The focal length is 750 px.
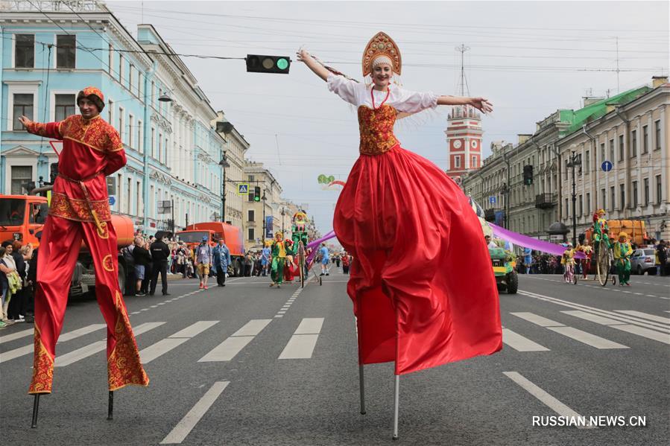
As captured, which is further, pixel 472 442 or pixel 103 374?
pixel 103 374

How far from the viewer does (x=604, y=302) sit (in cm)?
1623

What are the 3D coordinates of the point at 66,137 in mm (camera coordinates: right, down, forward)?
(-1972, -630, 5535)

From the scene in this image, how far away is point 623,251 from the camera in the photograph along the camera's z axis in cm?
2325

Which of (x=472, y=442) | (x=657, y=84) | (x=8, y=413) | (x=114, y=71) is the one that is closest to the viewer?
(x=472, y=442)

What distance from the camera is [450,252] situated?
16.4 feet

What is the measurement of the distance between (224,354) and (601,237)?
17.5 meters

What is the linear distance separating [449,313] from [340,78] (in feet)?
6.07

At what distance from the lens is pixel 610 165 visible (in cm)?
5103

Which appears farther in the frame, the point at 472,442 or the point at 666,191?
the point at 666,191

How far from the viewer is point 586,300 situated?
667 inches

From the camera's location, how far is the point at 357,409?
18.1 ft

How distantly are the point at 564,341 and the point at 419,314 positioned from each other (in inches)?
210

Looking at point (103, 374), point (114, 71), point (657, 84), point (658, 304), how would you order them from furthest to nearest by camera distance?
point (657, 84), point (114, 71), point (658, 304), point (103, 374)

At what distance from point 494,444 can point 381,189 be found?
1.73m

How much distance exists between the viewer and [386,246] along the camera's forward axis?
4934 millimetres

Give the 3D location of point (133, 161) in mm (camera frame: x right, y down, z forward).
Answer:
(-13054, -4013, 48844)

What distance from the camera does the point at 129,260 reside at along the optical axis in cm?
2150

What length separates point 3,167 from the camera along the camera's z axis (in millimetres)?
42062

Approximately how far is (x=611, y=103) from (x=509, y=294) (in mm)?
47808

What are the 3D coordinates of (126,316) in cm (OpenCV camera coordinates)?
(-152, 68, 549)

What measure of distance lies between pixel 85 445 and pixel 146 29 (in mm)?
53230

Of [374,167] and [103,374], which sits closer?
[374,167]
